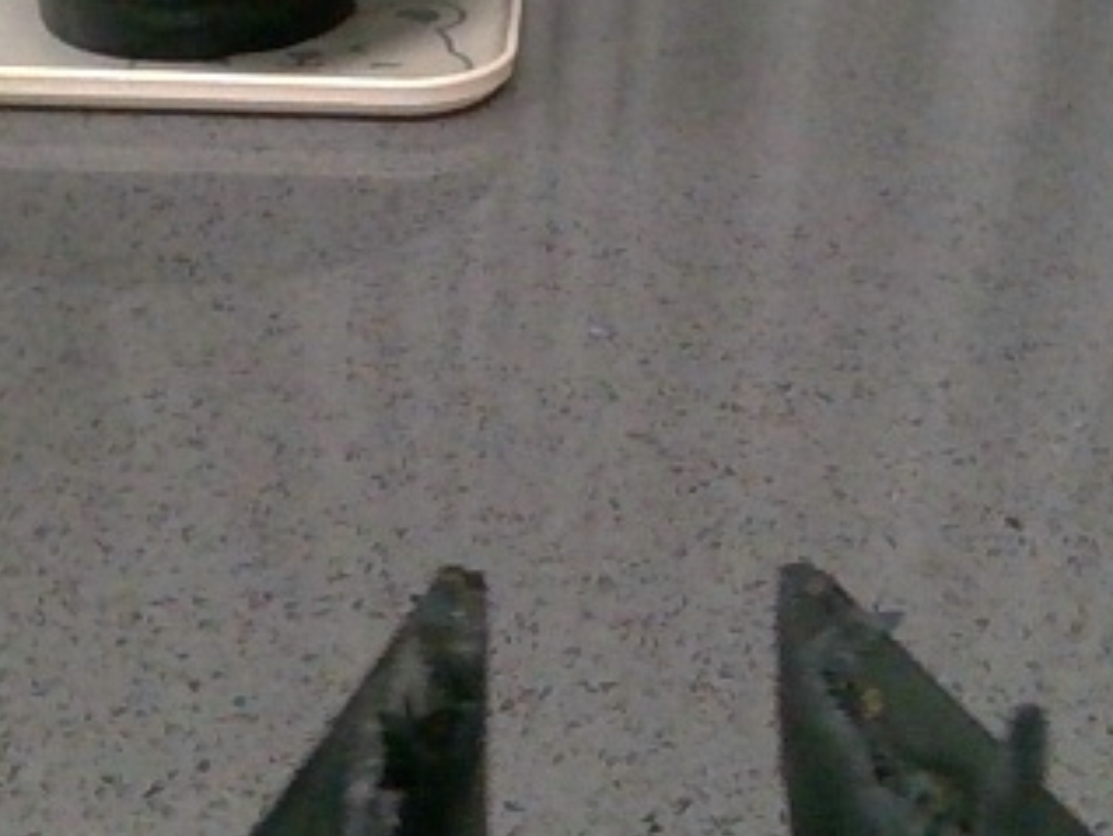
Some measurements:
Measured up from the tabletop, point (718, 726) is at 0 mm.
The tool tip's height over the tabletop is 103 mm.
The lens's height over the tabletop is 172 mm.
